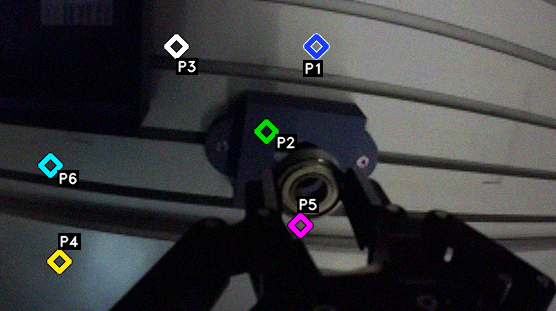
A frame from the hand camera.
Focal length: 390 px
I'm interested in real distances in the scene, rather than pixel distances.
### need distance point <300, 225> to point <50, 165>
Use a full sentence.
The distance from point <300, 225> to point <50, 165> is 19.8 cm.

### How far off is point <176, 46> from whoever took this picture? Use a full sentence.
The range from the camera to point <176, 46> is 22.7 cm.

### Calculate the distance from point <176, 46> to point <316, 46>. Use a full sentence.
Between point <176, 46> and point <316, 46>, the distance is 8.7 cm.

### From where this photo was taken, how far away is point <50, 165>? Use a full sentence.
Point <50, 165> lies at roughly 25.7 cm from the camera.

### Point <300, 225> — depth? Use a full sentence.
From the lens, point <300, 225> is about 30.0 cm away.

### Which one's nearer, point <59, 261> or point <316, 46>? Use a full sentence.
Point <59, 261> and point <316, 46> differ in depth, and the closer of them is point <316, 46>.

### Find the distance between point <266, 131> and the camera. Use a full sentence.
The range from the camera to point <266, 131> is 23.3 cm.

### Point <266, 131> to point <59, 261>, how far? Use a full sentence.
The actual distance between point <266, 131> and point <59, 261> is close to 21.3 cm.

